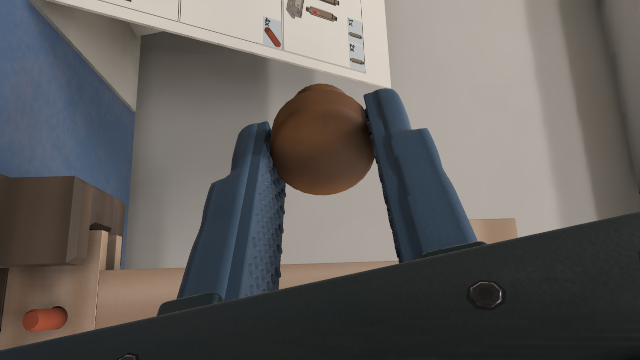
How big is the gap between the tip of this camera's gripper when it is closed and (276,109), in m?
0.37

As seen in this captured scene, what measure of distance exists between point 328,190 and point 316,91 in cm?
3.0

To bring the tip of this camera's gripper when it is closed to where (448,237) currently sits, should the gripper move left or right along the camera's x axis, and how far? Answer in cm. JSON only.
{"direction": "right", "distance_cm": 2.2}

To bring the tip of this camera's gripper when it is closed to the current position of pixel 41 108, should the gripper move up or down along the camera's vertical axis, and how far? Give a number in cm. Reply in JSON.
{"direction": "up", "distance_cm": 3.4}

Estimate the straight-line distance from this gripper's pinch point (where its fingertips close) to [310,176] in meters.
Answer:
0.02

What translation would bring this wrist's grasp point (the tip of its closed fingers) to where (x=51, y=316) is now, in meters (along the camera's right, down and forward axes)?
(-0.126, 0.079, 0.063)

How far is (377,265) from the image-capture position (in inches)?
9.29

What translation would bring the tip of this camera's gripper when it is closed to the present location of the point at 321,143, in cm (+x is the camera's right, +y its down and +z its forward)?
(-0.1, 0.5, -2.0)

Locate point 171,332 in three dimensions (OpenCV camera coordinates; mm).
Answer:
(-22, 22, 68)

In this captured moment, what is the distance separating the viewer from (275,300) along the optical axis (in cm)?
6.7

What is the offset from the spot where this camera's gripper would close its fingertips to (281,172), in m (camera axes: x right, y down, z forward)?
(-0.013, 0.013, -0.012)

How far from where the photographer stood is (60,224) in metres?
0.22

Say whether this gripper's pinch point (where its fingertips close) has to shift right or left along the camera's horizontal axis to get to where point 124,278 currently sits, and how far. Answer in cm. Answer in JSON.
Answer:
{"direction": "left", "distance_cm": 9.9}

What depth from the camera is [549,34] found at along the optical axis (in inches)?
21.58

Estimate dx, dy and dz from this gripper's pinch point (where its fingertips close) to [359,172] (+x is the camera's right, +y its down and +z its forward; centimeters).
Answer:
(1.1, 1.3, -1.2)

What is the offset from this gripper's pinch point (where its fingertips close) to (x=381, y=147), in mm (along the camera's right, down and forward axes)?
(14, 7, -35)

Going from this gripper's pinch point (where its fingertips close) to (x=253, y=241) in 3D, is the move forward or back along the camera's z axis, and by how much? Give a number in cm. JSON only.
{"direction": "back", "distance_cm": 4.8}

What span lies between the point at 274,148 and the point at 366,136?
0.03m

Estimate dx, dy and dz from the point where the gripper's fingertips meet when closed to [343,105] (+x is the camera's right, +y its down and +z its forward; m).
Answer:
(0.006, -0.006, -0.021)
